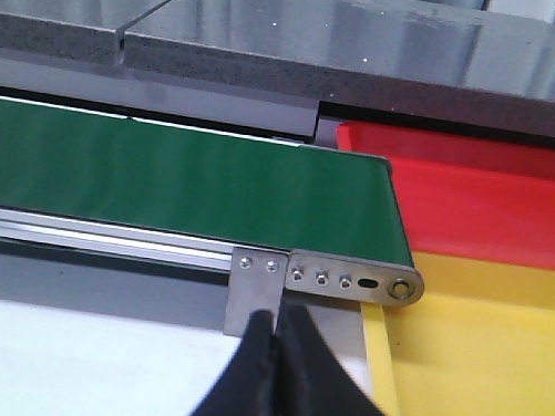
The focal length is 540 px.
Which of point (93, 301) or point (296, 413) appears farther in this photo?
point (93, 301)

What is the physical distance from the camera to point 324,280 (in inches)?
12.62

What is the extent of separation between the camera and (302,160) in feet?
1.40

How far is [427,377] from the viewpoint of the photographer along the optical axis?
0.34 metres

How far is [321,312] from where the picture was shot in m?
0.38

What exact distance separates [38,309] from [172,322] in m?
0.08

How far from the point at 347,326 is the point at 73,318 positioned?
6.97 inches

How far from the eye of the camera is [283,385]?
0.09 m

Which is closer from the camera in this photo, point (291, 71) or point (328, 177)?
point (328, 177)

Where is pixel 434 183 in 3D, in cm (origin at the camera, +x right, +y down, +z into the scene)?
(16.8, -2.7, 58.7)

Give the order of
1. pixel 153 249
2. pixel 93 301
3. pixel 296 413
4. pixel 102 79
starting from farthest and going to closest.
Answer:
pixel 102 79, pixel 93 301, pixel 153 249, pixel 296 413

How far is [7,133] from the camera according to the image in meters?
0.40

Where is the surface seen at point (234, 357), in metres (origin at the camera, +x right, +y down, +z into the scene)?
(-0.007, 0.025, 0.091)

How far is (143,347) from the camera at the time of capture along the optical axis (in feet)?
1.08

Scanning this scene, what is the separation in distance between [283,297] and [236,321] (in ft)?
0.11

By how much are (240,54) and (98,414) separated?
40.1 cm

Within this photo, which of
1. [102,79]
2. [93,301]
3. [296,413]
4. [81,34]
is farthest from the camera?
[102,79]

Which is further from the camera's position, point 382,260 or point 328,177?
point 328,177

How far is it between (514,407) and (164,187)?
10.04 inches

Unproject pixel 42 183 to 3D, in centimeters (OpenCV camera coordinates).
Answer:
(-14.8, -1.6, 34.4)

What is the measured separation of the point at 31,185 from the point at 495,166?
0.49 meters

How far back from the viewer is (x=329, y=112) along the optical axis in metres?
0.62

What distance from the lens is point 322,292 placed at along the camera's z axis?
32.5 cm
